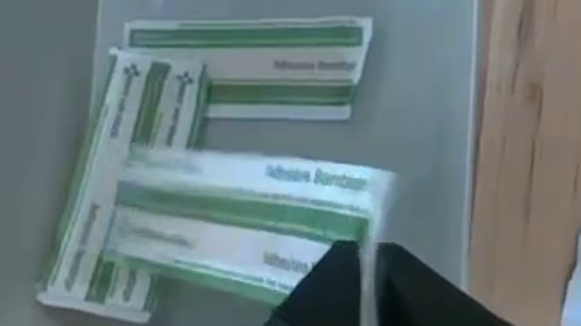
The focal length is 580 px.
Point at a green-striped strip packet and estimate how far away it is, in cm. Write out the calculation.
Position in the image: (284, 63)
Opposite edges: (248, 22), (248, 118)
Span in the image = 118 - 22 = 96 px
True span ~ 3.4 cm
Distance = focal length * true span / span in the image = 580 * 3.4 / 96 = 20.5 cm
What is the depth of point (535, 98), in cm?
18.7
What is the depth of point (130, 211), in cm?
19.0
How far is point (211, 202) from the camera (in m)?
0.188
